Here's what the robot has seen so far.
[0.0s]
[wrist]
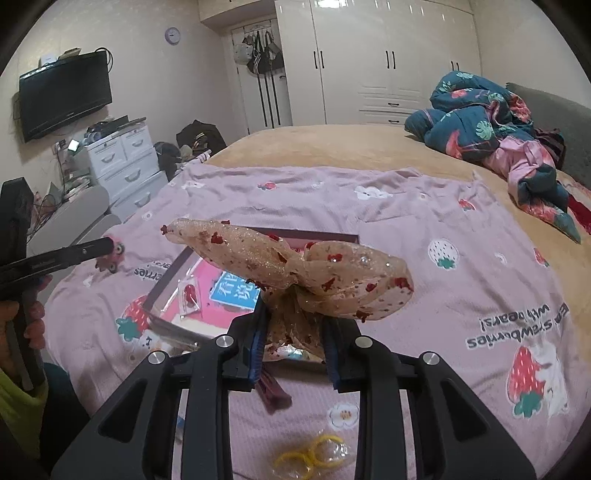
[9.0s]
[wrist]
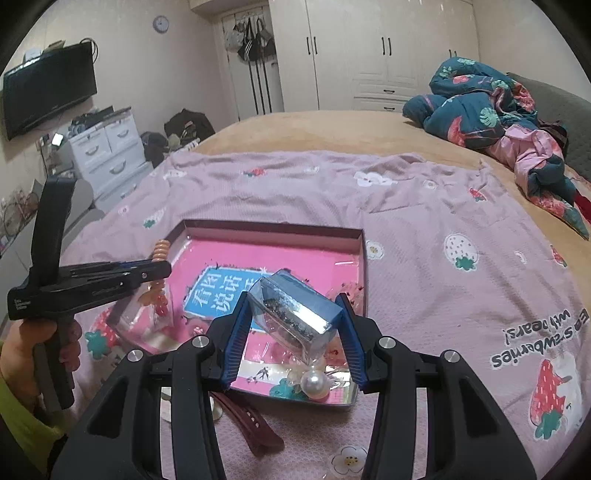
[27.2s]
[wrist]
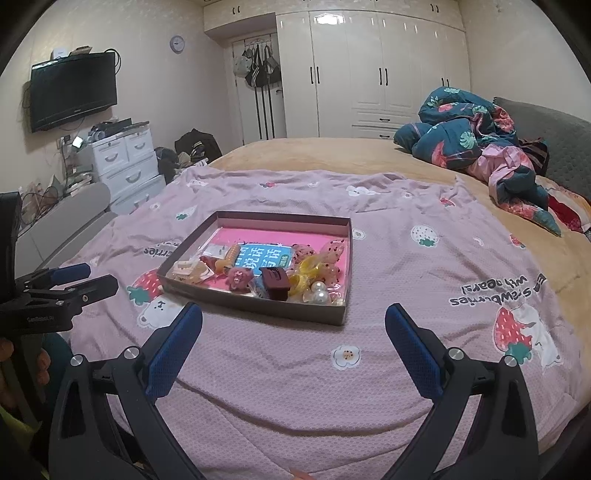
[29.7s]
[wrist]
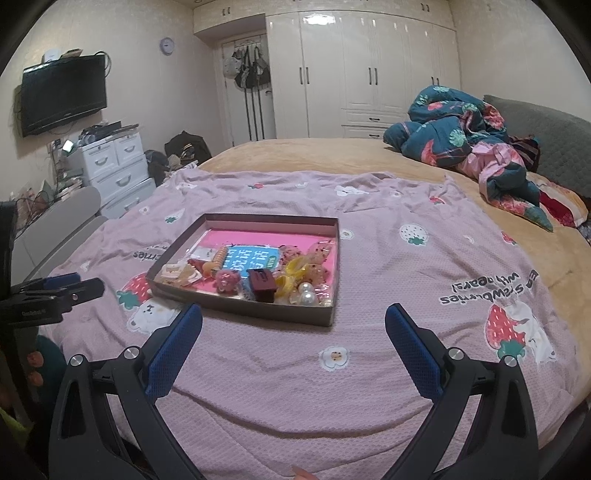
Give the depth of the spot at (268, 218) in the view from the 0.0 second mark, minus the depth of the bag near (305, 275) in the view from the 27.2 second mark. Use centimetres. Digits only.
18.0
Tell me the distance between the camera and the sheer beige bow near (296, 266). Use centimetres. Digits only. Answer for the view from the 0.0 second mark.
8.4
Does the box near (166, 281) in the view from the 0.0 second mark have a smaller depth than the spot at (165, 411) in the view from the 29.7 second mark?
no
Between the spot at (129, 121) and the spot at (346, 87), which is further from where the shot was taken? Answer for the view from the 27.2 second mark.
spot at (346, 87)
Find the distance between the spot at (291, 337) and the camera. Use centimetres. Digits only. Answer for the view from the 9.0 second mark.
10.0
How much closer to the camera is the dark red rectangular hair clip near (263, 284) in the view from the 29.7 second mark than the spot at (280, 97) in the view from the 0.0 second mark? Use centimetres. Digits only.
250.1
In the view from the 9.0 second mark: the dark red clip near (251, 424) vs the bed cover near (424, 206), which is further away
bed cover
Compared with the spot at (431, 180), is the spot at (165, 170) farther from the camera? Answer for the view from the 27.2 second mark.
yes
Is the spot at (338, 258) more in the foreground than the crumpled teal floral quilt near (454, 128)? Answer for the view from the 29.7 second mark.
yes
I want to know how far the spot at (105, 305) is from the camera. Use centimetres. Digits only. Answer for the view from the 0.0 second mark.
31.6
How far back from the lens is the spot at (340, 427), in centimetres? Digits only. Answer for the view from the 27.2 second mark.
15.7
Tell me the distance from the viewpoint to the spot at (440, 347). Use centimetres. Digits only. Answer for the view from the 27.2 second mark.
6.9
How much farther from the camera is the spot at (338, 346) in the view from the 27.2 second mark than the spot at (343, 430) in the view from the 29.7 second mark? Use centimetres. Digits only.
9.4
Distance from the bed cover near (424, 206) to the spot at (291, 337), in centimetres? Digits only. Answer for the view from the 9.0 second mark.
38.7
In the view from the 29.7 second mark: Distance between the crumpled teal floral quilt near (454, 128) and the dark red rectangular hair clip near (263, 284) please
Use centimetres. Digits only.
117.6
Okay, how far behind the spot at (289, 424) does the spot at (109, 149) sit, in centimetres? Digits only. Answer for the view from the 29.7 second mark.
86.4
